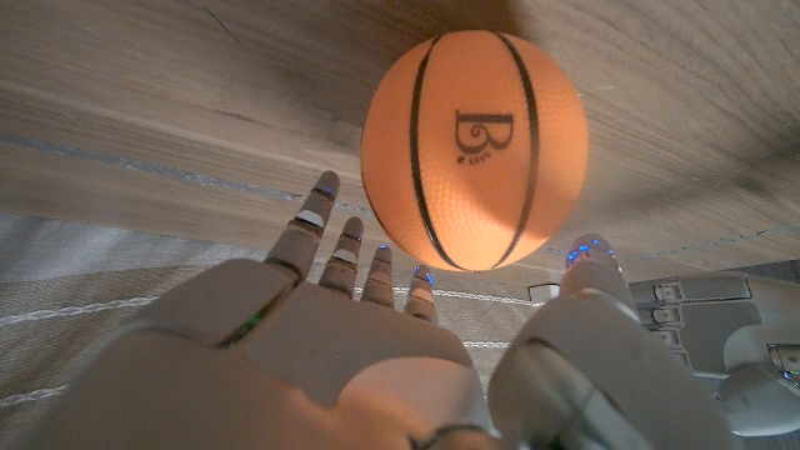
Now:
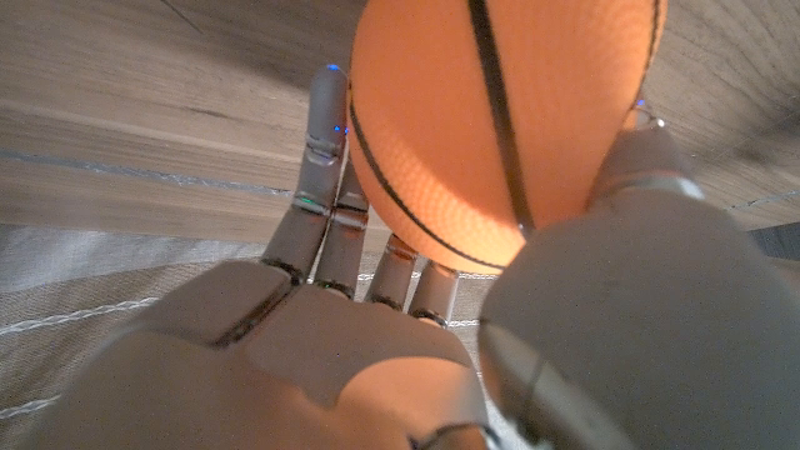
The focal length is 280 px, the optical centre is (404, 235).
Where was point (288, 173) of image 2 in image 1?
[303, 178]
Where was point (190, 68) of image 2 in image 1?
[226, 74]
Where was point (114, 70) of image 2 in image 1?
[160, 74]
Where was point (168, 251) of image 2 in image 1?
[182, 252]
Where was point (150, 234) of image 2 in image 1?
[167, 234]
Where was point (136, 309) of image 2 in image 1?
[147, 306]
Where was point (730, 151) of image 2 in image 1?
[732, 177]
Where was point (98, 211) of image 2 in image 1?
[122, 208]
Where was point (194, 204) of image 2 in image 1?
[212, 205]
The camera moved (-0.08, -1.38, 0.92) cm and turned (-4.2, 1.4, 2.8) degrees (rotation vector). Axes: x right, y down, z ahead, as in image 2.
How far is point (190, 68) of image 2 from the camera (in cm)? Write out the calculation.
In image 1: (226, 74)
Lens distortion: small, but non-square pixels can throw off triangulation
Estimated depth: about 16.1 cm
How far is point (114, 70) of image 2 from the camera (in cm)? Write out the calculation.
In image 1: (160, 74)
Lens distortion: small, but non-square pixels can throw off triangulation
Estimated depth: about 16.1 cm
